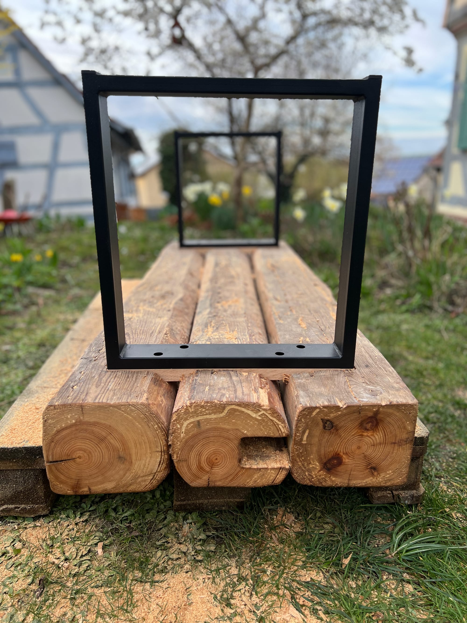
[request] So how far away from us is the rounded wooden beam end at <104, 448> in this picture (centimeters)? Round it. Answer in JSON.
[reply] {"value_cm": 84}
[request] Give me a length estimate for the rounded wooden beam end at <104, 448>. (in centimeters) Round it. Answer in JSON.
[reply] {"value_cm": 17}
